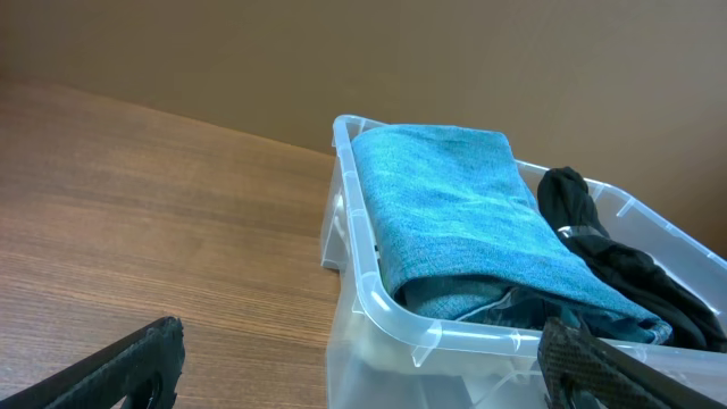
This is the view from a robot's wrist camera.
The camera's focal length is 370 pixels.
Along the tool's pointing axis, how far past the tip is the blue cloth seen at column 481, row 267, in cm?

10.3 cm.

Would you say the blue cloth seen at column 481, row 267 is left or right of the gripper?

Right.

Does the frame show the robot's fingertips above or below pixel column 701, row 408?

Above.

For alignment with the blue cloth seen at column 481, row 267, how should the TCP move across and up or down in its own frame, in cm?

6.7 cm to the right, 5.2 cm down.

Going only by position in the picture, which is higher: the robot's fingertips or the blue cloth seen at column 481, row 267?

The blue cloth seen at column 481, row 267.

